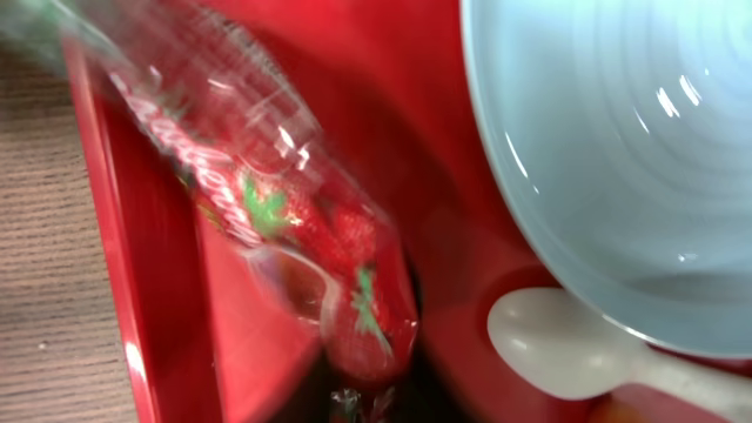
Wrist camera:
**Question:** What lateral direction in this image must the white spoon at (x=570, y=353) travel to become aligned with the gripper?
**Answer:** left

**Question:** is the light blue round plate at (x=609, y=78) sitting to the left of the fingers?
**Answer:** no

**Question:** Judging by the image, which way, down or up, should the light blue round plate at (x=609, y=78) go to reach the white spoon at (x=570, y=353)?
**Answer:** down

